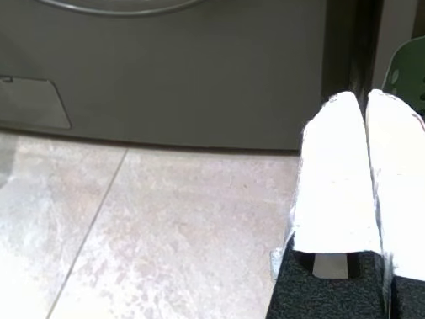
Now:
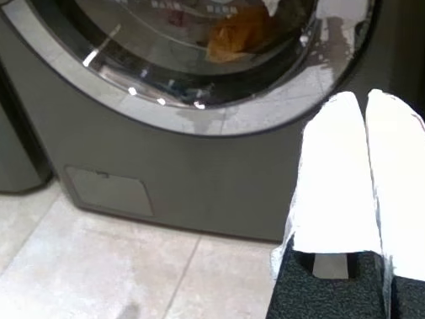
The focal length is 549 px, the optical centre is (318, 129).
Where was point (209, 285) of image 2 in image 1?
[138, 199]
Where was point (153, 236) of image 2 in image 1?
[72, 153]
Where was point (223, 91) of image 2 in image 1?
out of view
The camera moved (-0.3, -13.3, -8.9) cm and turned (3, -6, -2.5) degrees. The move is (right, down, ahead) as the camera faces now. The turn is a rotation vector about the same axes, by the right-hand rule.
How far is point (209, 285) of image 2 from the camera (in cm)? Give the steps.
Match in image 1: (138, 199)
Lens distortion: small
With the camera's turn undone = (138, 199) rotated by (-3, 6, 2.5) degrees = (195, 219)
Parallax in y = 219 - 285 = -66 px
Pixels from centre = 219 - 129 = 90 px
Depth = (focal length * move down - pixels from centre * move ahead) / parallax = (549 * (-13.3) - 90 * (-8.9)) / (-66) = (-7301.7 - (-801)) / (-66) = -6500.7 / (-66) = 98.5 cm
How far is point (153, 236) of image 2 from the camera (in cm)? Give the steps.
Match in image 1: (72, 153)
Lens distortion: small
With the camera's turn undone = (72, 153) rotated by (-3, 6, 2.5) degrees = (136, 171)
Parallax in y = 171 - 236 = -65 px
Pixels from centre = 171 - 129 = 42 px
Depth = (focal length * move down - pixels from centre * move ahead) / parallax = (549 * (-13.3) - 42 * (-8.9)) / (-65) = (-7301.7 - (-373.8)) / (-65) = -6927.9 / (-65) = 106.6 cm
